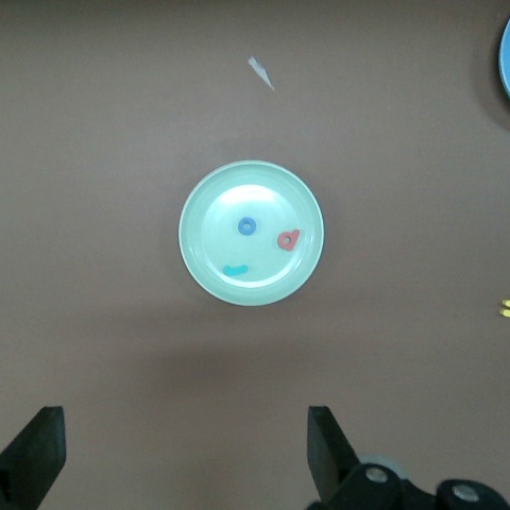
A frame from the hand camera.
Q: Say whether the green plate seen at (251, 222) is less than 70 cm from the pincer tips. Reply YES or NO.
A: YES
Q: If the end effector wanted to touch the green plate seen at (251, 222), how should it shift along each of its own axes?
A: right: 6.2 cm / up: 7.8 cm / forward: 42.4 cm
